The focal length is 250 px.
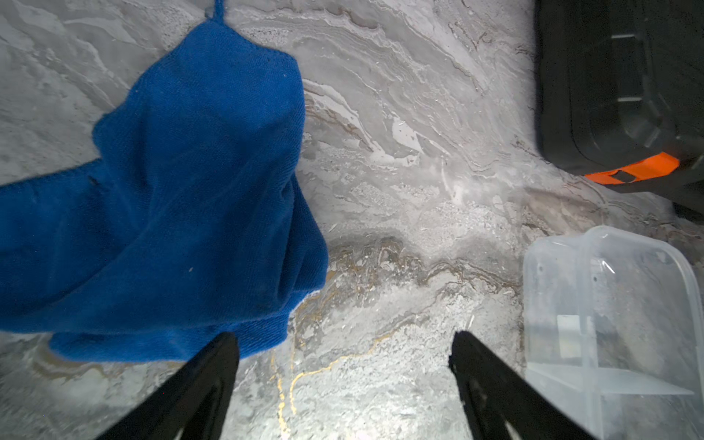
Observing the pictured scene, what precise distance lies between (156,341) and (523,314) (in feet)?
0.911

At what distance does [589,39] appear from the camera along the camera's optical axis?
0.231 meters

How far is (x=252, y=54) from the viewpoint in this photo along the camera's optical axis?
18.3 cm

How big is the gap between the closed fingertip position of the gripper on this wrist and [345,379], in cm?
9.2

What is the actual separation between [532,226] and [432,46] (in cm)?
19.3

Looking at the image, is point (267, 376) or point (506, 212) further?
point (506, 212)

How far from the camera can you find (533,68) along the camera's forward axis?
0.285m

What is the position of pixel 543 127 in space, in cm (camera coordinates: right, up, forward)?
(20.2, 7.8, 25.3)

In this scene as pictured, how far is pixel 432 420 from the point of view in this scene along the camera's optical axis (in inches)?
7.09

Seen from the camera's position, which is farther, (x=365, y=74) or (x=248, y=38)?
(x=365, y=74)

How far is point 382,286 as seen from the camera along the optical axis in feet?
0.610

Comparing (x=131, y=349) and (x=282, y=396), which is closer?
(x=131, y=349)

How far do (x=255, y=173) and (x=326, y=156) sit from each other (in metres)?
0.055

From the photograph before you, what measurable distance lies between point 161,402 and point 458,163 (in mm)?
239

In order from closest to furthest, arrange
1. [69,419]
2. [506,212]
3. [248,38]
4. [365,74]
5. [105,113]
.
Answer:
1. [69,419]
2. [105,113]
3. [248,38]
4. [365,74]
5. [506,212]

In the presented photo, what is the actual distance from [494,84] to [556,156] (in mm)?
93

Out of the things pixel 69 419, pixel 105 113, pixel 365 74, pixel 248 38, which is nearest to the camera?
pixel 69 419

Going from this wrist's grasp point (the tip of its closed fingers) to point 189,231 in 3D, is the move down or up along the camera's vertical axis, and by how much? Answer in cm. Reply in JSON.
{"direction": "up", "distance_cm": 3.8}

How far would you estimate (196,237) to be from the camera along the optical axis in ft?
0.472

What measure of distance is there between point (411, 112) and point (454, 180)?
0.230 ft

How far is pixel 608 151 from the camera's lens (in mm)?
212

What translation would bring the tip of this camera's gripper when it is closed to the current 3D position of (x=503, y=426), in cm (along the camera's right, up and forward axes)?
(4.9, -1.3, -1.9)

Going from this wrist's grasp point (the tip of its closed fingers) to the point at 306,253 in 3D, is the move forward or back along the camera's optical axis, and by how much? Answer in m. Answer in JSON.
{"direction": "forward", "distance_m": 0.064}

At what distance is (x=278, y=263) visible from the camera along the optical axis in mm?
148

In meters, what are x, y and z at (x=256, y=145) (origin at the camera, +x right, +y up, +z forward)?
(-0.062, 0.041, 0.169)

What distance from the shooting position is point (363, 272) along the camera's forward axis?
7.21 inches

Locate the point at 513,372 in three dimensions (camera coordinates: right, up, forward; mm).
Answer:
(48, -44, 70)
